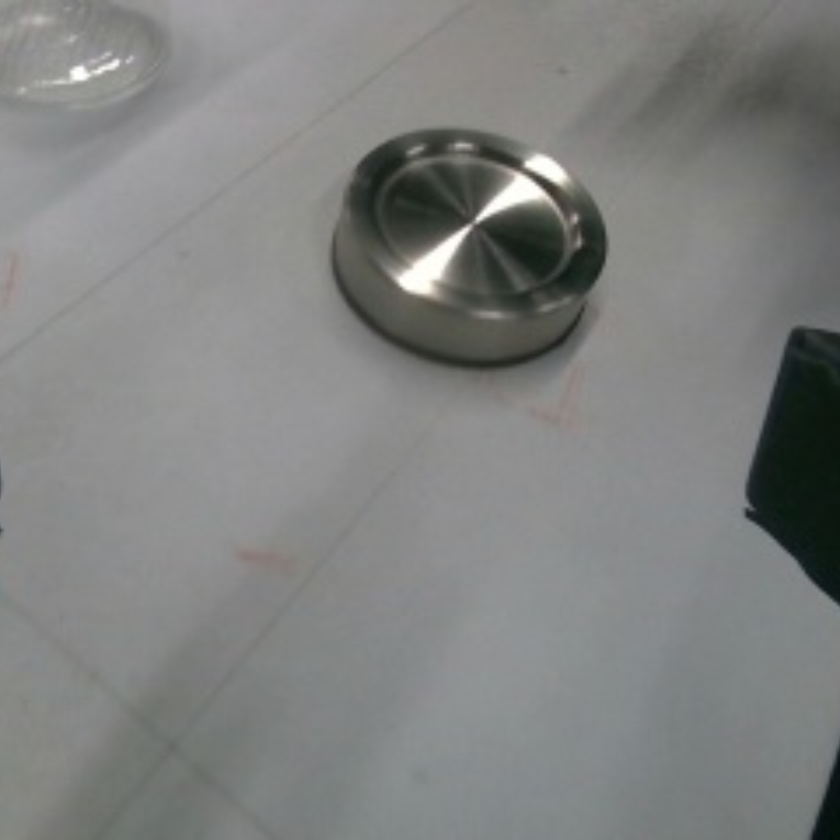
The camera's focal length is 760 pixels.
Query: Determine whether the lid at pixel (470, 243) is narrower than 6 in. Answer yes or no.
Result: Yes
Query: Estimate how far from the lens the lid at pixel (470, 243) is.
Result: 19.9 cm
